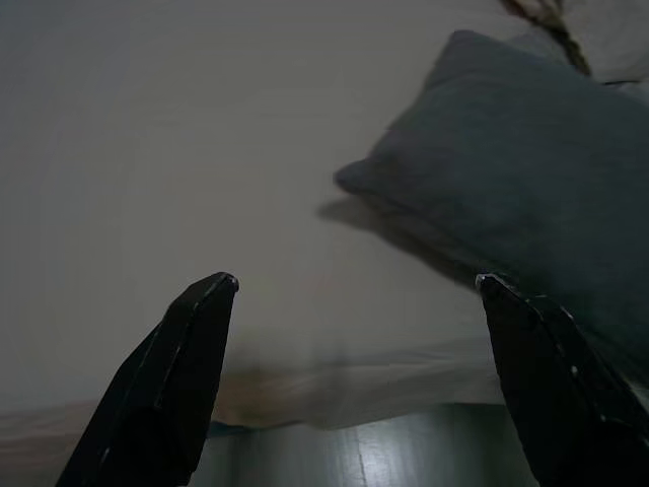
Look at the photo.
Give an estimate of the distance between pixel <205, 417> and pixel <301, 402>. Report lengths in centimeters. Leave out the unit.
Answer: 25.0
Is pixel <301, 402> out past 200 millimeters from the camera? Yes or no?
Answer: yes
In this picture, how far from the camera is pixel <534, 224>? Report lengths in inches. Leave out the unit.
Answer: 10.8
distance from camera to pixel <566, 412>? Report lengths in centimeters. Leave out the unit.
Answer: 7.2
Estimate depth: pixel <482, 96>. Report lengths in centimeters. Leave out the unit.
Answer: 32.6
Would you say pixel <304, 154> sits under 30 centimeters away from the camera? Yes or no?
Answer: no
